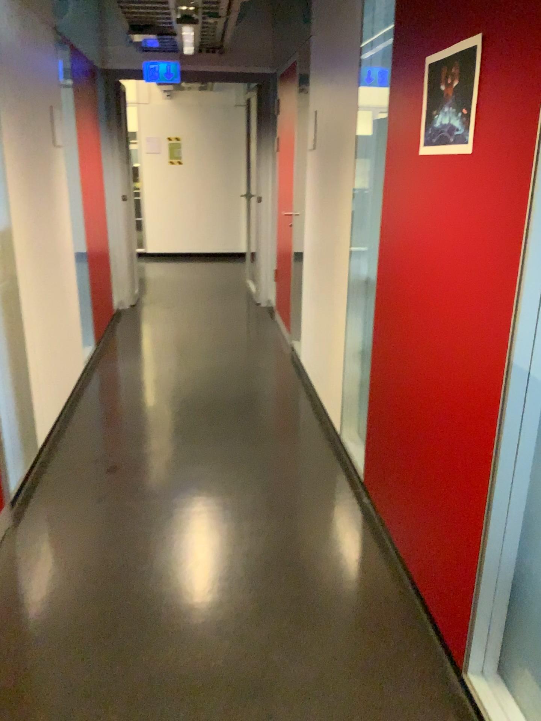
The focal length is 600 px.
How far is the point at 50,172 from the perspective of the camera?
3.21 meters

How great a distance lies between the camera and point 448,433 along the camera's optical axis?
1761 mm

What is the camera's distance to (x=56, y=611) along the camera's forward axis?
1997 millimetres

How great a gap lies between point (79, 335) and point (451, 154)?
2.74 m

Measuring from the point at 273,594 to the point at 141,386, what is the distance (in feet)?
7.13

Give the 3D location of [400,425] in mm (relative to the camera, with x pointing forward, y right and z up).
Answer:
(2215, 480, -267)

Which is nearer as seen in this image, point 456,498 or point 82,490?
point 456,498

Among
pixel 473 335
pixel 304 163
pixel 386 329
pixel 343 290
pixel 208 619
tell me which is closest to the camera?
pixel 473 335

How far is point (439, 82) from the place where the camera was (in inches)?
68.0

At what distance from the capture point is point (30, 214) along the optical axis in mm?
2809

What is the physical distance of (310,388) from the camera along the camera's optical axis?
396 centimetres

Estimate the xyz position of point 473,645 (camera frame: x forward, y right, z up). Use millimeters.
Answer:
(1677, 568, -814)

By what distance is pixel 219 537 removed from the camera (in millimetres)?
2398

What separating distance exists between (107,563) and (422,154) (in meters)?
1.80

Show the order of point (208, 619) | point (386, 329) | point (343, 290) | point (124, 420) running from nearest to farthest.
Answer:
point (208, 619) < point (386, 329) < point (343, 290) < point (124, 420)

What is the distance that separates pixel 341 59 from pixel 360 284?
133 cm

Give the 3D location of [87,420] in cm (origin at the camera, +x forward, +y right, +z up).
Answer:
(346, -105, -39)

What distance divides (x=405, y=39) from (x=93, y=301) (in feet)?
10.8

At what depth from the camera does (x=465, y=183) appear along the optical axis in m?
1.59

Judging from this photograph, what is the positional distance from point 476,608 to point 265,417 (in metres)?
2.02

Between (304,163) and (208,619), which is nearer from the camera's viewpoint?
(208,619)

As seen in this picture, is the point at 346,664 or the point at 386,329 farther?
the point at 386,329

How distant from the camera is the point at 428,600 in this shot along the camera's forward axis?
1929 mm
